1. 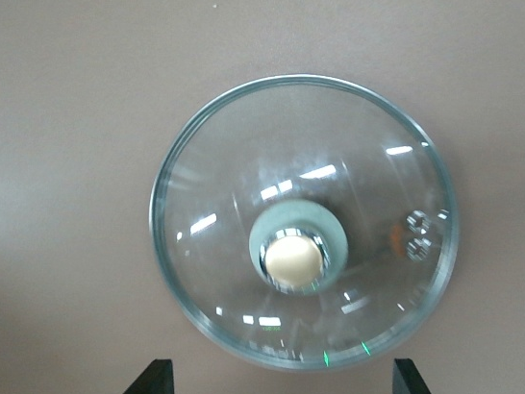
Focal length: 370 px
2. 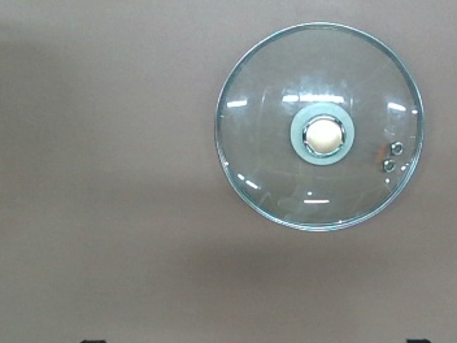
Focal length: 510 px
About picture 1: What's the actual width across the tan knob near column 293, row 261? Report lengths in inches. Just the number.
1.5
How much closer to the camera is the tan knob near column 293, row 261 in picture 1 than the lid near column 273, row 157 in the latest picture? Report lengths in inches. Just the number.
13.4
